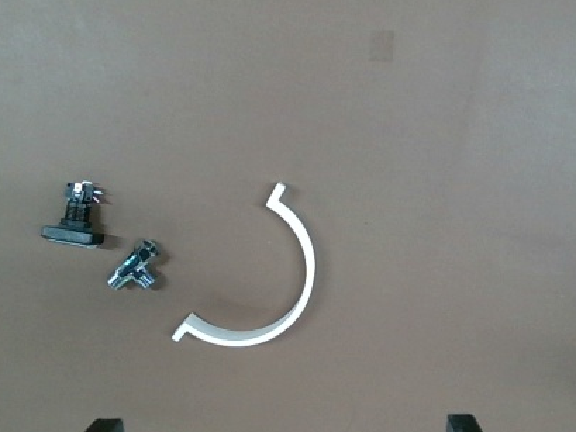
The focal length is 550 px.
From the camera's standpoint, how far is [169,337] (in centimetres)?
58.4

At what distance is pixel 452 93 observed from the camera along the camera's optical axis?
1.726 feet

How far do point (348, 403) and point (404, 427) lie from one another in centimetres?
6.7

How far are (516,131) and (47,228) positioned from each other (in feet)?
1.558

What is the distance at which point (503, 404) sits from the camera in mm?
566

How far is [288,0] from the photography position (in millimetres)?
527

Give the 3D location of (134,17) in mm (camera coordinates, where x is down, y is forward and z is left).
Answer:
(-193, 541, 148)

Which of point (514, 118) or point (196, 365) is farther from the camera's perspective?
point (196, 365)

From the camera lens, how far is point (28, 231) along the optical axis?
58.0 centimetres

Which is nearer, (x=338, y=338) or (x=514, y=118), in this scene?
(x=514, y=118)

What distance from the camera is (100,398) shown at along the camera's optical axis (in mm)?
600

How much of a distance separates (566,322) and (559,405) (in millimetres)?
93

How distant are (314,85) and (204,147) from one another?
0.125 m

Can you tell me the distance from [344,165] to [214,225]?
14.5 cm

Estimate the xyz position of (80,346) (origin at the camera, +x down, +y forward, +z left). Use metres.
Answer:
(0.140, 0.593, 0.220)

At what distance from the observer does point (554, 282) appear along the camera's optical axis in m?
0.544

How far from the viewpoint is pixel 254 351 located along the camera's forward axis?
0.579 m

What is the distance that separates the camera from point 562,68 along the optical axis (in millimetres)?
514

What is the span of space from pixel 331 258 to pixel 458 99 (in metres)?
0.202

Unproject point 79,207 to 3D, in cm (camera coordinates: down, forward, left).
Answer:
(-0.8, 55.8, 20.7)

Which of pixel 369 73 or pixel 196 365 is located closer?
pixel 369 73
